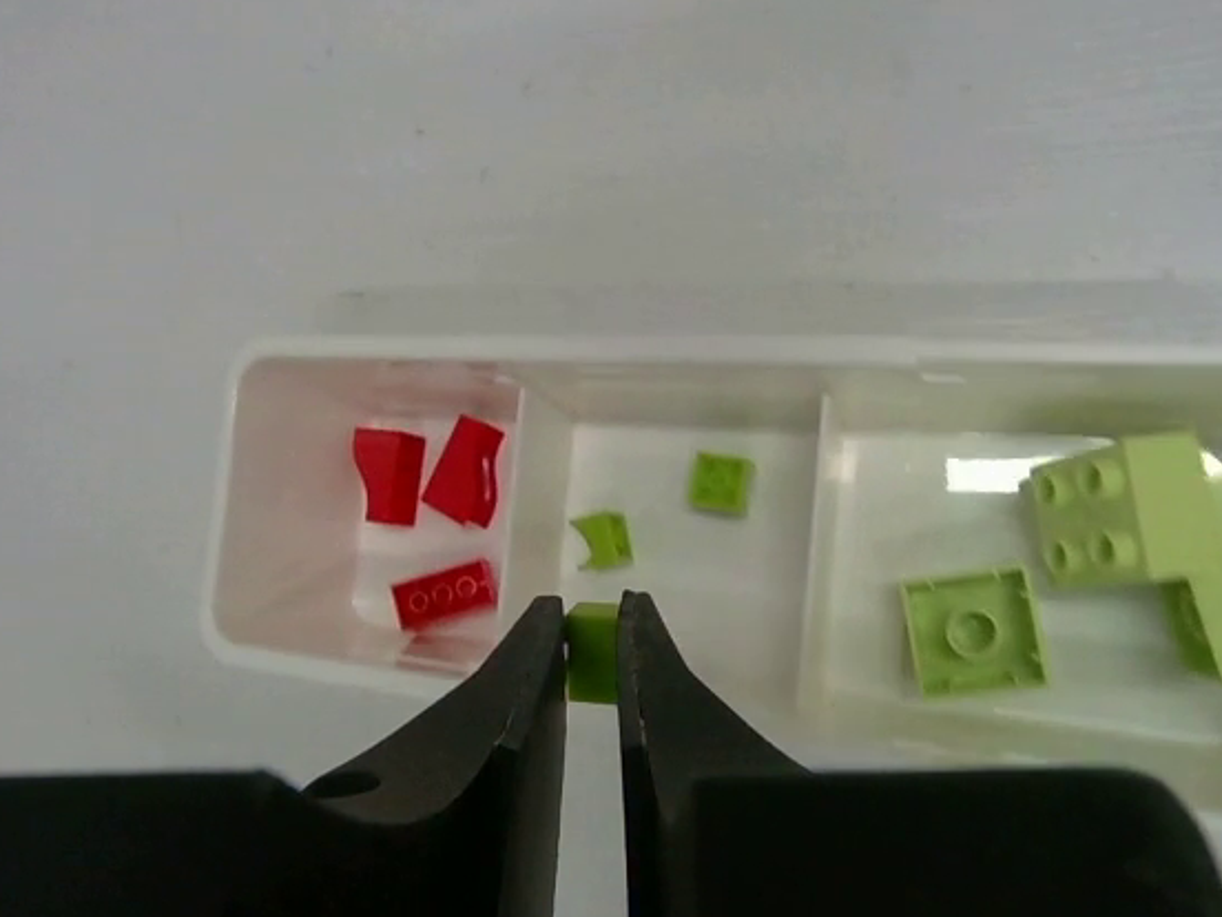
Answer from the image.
The real-world width of the green lego at column 972, row 627 is close to 3.1 cm.
In camera coordinates, the green lego at column 972, row 627 has a depth of 22.5 cm.
Straight-line distance, the green lego at column 972, row 627 to the green brick at column 589, row 632: 12.9 cm.
From where the picture was taken, the green brick at column 589, row 632 is about 13.8 cm away.
